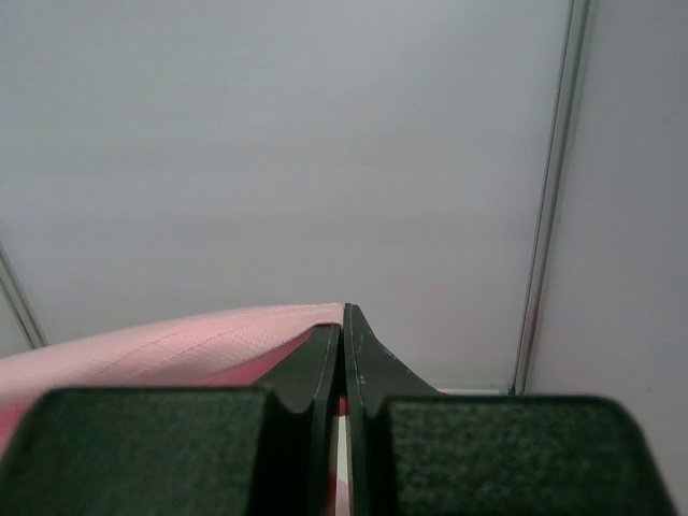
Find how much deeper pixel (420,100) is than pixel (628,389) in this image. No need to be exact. That's about 8 inches.
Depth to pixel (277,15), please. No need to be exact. Estimated at 27 inches.
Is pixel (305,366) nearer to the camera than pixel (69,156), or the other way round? Pixel (305,366), I think.
